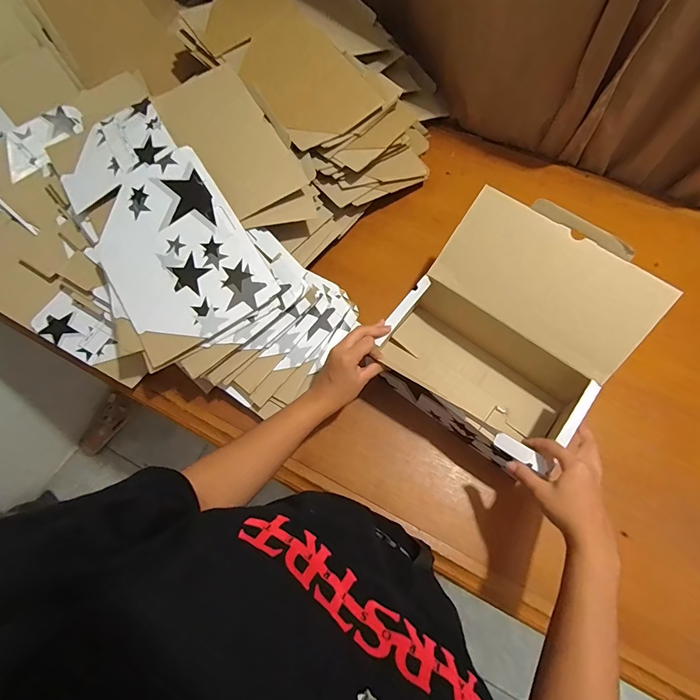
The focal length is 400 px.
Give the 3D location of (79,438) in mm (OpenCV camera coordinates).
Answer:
(-847, 276, 1241)

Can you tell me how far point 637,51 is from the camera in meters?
0.557

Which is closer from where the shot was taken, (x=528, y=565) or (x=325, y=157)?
(x=528, y=565)

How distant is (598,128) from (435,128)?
298mm

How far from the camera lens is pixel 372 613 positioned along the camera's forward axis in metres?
0.228

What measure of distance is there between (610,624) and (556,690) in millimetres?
74

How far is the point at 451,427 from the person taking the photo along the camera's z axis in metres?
0.578

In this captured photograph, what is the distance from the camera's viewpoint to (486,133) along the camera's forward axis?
2.666ft

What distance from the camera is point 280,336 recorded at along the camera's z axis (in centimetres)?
59.1

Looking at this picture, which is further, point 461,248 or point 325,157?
point 325,157

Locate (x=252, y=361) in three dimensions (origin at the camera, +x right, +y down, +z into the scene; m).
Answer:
(-0.143, 0.017, 0.581)

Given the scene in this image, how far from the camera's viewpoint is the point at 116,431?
1.313 meters

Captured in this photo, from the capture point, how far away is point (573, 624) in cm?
35.7

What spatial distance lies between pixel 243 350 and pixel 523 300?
40.5 cm

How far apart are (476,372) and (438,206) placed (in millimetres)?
334

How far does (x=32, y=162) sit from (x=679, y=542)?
1.123 metres

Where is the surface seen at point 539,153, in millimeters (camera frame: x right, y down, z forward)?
(386, -400, 805)

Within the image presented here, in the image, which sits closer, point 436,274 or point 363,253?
point 436,274

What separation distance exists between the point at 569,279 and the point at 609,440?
0.265 metres

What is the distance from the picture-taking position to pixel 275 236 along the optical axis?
63.4 centimetres

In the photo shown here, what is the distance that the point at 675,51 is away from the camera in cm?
55.7
